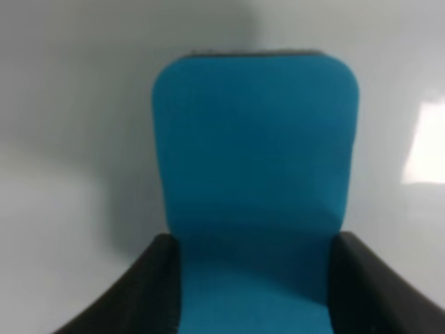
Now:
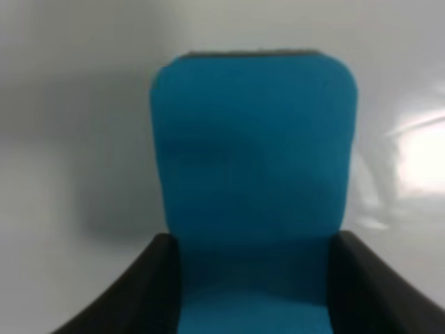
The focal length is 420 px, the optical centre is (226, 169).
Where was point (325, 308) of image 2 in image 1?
moved
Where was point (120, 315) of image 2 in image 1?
on the gripper
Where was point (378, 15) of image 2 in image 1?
out of view
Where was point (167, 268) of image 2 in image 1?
on the gripper
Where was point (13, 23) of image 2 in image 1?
out of view
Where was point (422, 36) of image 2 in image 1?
out of view
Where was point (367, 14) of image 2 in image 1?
out of view
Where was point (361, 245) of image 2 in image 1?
on the gripper
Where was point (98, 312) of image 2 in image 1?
on the gripper
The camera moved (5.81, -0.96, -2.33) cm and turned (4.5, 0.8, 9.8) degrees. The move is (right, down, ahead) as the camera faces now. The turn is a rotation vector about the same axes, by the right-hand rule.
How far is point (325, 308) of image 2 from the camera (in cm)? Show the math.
In image 1: it moved, so can't triangulate
Depth by eye: about 12.9 cm
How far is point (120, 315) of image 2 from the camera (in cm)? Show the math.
In image 1: it moves with the camera, so can't triangulate
Depth by eye: about 8.1 cm
